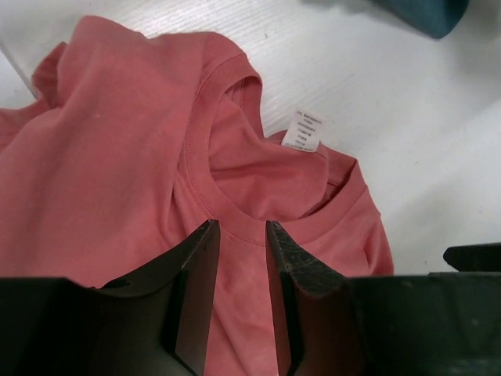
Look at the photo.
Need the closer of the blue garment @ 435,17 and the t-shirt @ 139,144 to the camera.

the t-shirt

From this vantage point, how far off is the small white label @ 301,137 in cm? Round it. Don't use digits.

twenty-two centimetres

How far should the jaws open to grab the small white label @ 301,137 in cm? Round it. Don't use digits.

two centimetres

